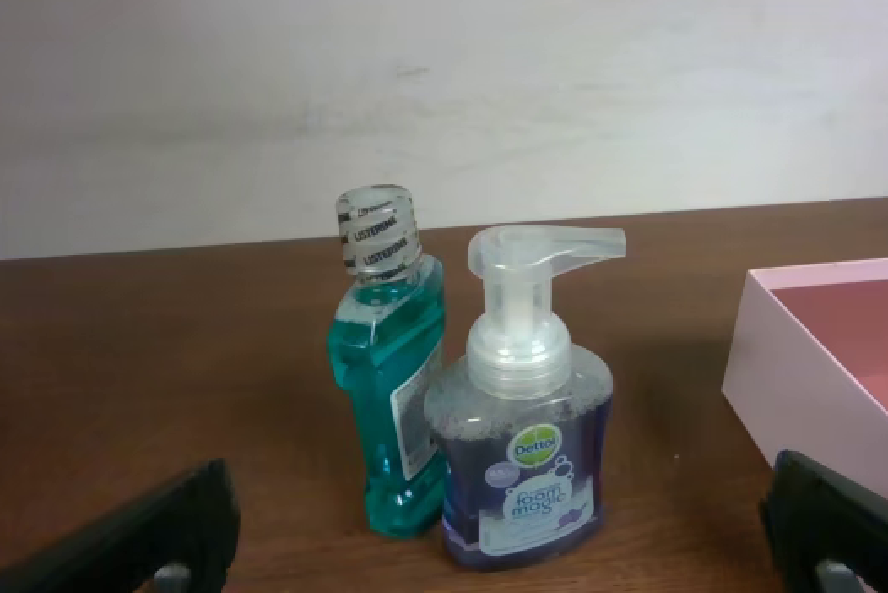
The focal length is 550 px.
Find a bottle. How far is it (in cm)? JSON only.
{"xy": [517, 399], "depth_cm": 21.5}
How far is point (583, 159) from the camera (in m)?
0.60
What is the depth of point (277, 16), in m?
0.51
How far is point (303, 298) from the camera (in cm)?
50.2
